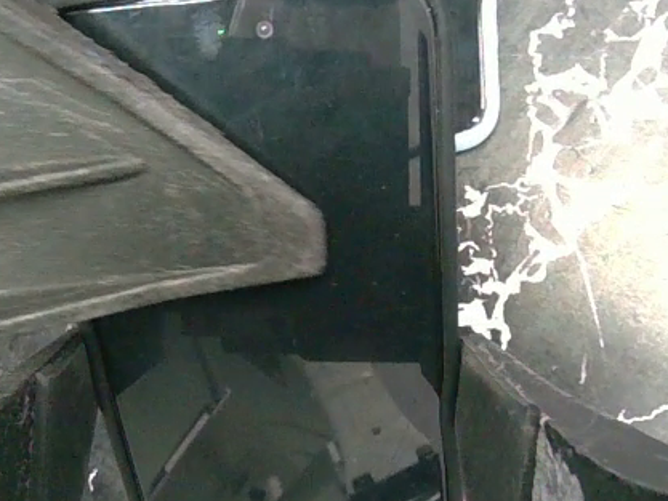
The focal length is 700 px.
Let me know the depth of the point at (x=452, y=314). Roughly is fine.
Approx. 13cm.

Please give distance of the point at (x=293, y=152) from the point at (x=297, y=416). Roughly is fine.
Approx. 5cm.

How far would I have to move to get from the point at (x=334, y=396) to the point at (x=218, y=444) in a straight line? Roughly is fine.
Approx. 3cm.

